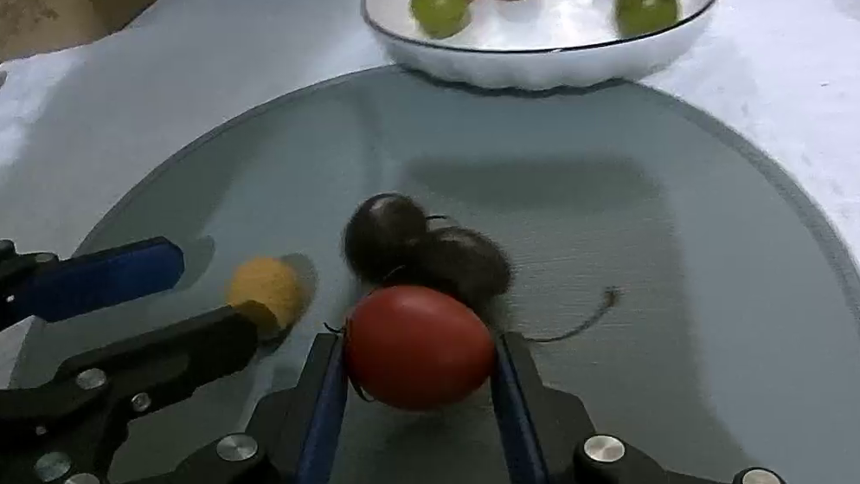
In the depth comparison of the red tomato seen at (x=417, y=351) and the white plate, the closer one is the red tomato.
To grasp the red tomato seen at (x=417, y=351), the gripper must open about 3.3 cm.
